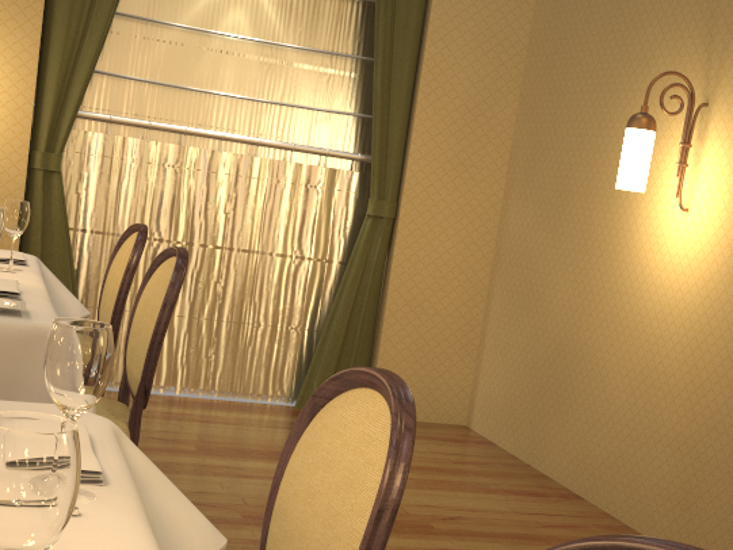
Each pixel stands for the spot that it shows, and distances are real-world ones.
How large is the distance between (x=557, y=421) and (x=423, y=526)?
4.36ft

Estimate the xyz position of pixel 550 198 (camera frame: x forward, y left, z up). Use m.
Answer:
(5.84, -0.89, 0.37)

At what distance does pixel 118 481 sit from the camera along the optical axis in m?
1.65

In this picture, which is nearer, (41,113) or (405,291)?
(41,113)

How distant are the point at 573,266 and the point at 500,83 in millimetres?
1232

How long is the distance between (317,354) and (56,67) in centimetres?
191

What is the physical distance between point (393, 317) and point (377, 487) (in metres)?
4.72

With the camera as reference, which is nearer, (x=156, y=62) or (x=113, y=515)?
(x=113, y=515)

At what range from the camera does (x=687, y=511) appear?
446cm

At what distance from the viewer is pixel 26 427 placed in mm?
994

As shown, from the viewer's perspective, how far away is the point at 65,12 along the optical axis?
5607 mm

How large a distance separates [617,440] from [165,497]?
3.30 m

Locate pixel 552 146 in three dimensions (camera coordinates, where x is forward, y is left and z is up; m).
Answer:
(5.90, -0.90, 0.62)

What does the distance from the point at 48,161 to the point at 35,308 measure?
2.63m

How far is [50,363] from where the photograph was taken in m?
1.49

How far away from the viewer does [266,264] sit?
244 inches

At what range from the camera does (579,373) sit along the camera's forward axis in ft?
17.6

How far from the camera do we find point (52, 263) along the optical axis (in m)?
5.73

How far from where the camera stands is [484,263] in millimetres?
6375

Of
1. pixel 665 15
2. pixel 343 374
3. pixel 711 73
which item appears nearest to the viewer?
pixel 343 374

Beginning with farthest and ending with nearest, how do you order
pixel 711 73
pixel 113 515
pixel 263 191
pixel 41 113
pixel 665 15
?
1. pixel 263 191
2. pixel 41 113
3. pixel 665 15
4. pixel 711 73
5. pixel 113 515

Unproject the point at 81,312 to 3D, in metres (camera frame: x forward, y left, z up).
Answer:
(4.54, 1.08, -0.14)

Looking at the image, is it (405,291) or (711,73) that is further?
(405,291)
